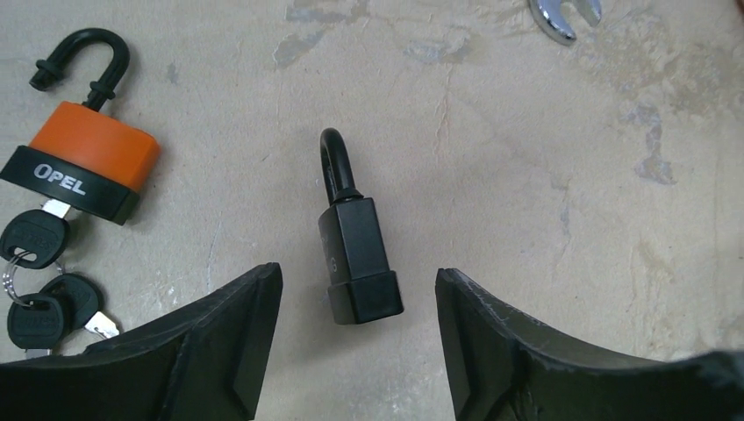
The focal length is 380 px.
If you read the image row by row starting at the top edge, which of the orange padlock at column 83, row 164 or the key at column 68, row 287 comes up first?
The orange padlock.
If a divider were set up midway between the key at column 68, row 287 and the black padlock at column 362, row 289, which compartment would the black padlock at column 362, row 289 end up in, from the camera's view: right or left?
Right.
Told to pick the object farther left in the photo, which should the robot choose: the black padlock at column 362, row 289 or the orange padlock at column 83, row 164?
The orange padlock.
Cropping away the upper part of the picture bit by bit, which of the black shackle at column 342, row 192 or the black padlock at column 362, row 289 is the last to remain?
The black padlock.
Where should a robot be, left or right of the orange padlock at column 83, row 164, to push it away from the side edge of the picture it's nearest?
Left.
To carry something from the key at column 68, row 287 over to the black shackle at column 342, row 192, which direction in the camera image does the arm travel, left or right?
Right.
